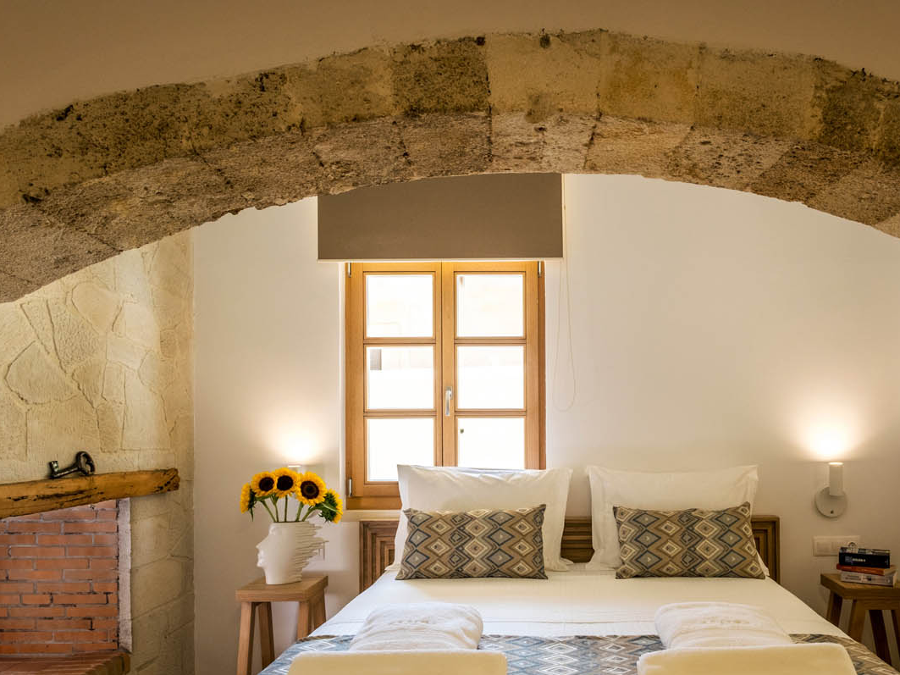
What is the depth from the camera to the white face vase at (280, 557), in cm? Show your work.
Edge pixels: (280, 523), (280, 584)
Real size across the view ≈ 27.0 cm
Size in pixels = 584 − 523 = 61 px
Focal length ≈ 750 px
Distance = focal length × real size / size in pixels = 750 × 27.0 / 61 = 332.0 cm
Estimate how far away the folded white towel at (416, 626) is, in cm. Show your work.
Edge pixels: (359, 629), (483, 627)
Real size across the view ≈ 35.1 cm
Size in pixels = √((483 − 359)² + (629 − 627)²) = 124 px
Distance = focal length × real size / size in pixels = 750 × 35.1 / 124 = 212.3 cm
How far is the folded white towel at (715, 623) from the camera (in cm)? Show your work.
Edge pixels: (655, 626), (776, 622)
Real size across the view ≈ 34.7 cm
Size in pixels = √((776 − 655)² + (626 − 622)²) = 121 px
Distance = focal length × real size / size in pixels = 750 × 34.7 / 121 = 215.1 cm
